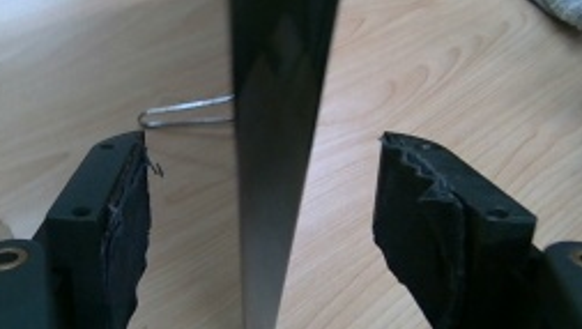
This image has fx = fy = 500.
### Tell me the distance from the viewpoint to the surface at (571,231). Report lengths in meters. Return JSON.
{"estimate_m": 0.402}

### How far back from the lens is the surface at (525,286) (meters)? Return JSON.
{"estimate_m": 0.078}

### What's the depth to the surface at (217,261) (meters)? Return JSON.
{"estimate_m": 0.281}

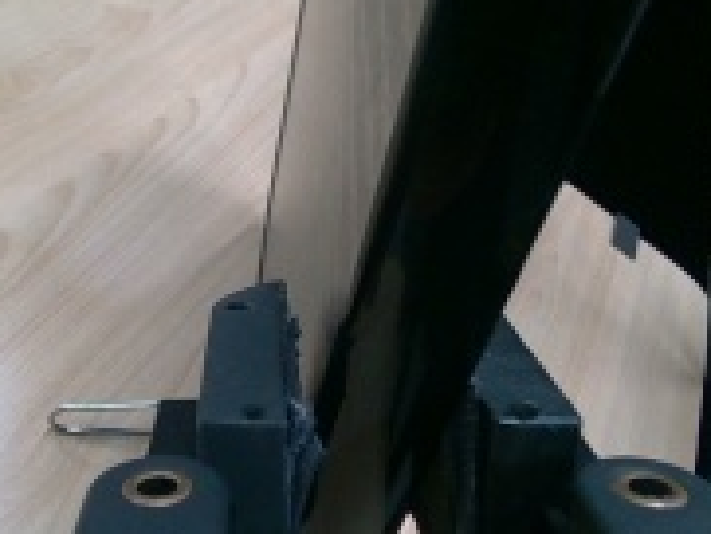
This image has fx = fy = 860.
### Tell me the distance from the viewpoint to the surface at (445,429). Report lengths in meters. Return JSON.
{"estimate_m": 0.089}

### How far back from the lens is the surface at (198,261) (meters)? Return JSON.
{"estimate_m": 0.397}

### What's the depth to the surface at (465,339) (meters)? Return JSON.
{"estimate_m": 0.082}

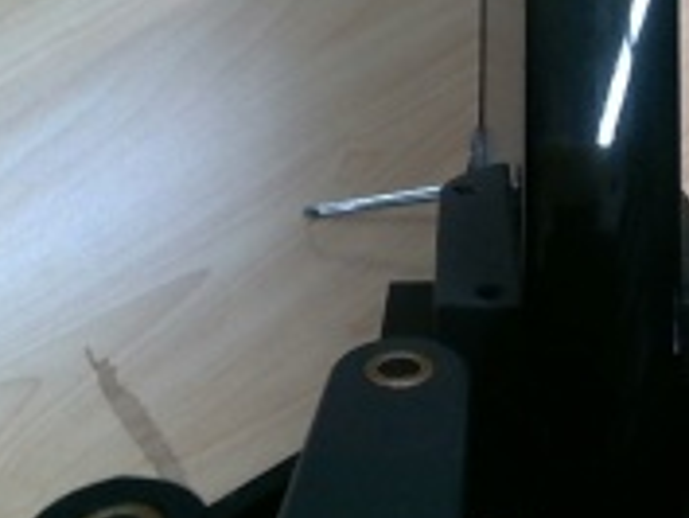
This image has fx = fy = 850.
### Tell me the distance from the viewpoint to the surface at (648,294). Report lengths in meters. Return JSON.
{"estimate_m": 0.074}

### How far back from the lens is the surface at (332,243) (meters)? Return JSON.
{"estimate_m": 0.353}

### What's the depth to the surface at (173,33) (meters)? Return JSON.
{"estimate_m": 0.347}

